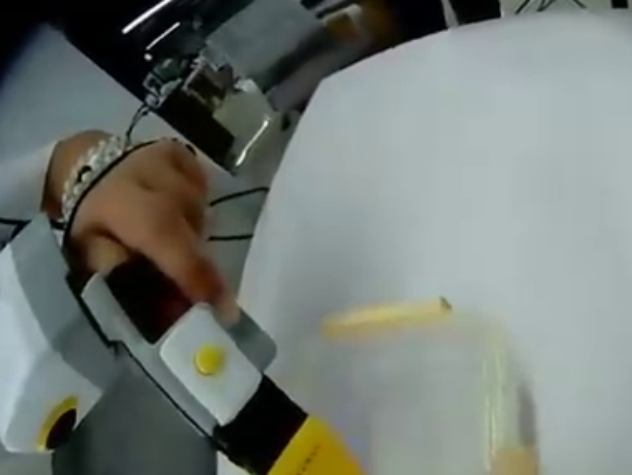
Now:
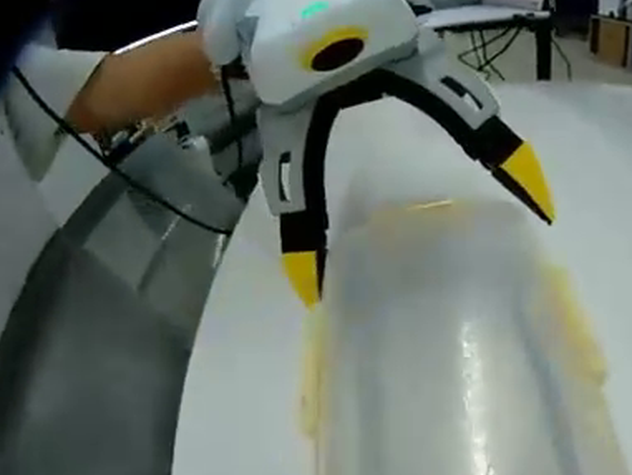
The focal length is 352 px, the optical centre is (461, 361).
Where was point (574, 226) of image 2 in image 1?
[618, 263]
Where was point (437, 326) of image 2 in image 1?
[429, 400]
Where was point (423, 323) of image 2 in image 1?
[417, 393]
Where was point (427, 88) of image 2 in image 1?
moved
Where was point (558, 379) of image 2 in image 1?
out of view
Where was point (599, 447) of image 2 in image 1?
out of view
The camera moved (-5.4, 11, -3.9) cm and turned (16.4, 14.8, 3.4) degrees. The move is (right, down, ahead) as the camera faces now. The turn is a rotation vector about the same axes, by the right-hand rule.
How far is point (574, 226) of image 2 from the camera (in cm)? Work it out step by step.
Match in image 1: (618, 263)
Lens distortion: too large to triangulate
Depth ≈ 27.0 cm
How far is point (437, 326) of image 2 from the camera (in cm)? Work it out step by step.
Match in image 1: (429, 400)
Lens distortion: small
Without the rotation = (429, 400) rotated by (-16.4, -14.8, -3.4) degrees = (332, 520)
Parallax in y = 520 - 326 = 194 px
Pixels from centre = 520 - 361 = 159 px
Depth = (focal length × move down - pixels from centre × move ahead) / parallax = (352 × 11 - 159 × (-3.9)) / 194 = (3872 - (-620.1)) / 194 = 4492.1 / 194 = 23.2 cm
